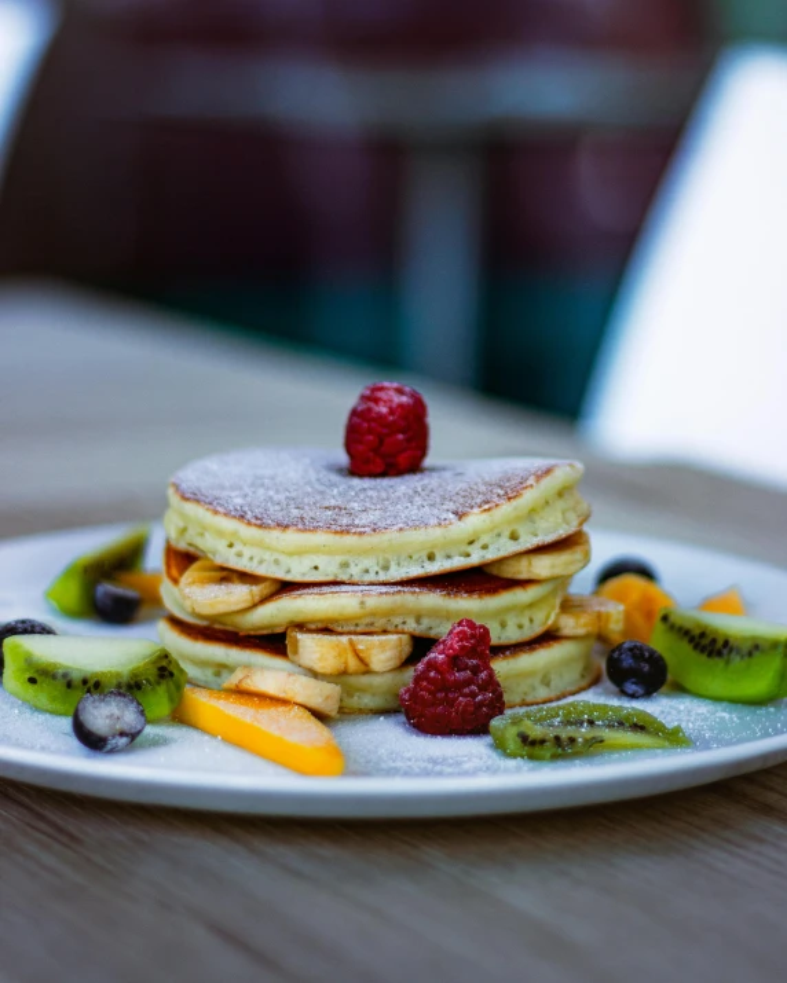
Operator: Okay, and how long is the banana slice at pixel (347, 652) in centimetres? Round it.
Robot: about 3 cm
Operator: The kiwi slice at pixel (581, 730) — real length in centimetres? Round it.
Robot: about 4 cm
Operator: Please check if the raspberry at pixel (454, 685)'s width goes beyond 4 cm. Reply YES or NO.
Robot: NO
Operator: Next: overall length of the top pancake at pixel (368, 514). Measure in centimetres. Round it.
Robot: about 10 cm
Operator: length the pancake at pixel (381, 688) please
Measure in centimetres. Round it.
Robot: about 10 cm
